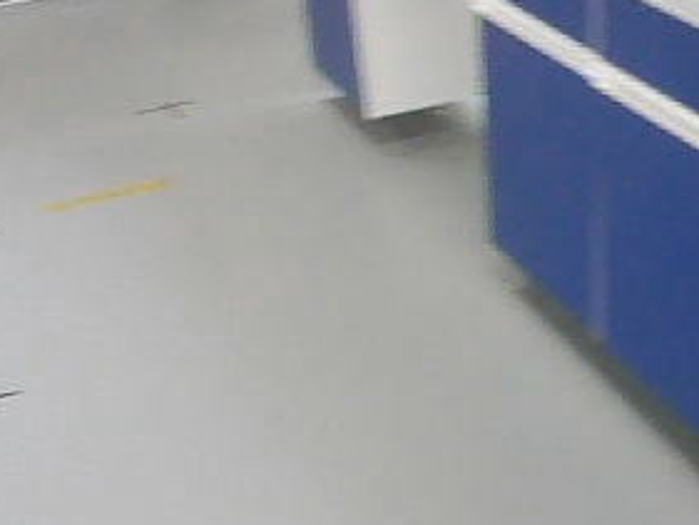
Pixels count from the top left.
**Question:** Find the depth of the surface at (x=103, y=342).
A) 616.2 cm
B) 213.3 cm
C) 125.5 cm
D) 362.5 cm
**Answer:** B)

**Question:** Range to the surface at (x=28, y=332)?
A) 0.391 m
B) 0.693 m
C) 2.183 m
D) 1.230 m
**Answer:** C)

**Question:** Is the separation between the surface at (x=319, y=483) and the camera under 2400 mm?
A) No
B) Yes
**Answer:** B)

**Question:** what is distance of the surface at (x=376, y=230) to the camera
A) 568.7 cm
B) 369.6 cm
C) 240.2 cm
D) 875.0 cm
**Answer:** C)

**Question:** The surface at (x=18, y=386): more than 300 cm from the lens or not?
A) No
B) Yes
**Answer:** A)

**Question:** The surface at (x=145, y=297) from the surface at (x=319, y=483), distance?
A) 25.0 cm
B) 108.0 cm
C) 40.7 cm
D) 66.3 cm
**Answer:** D)

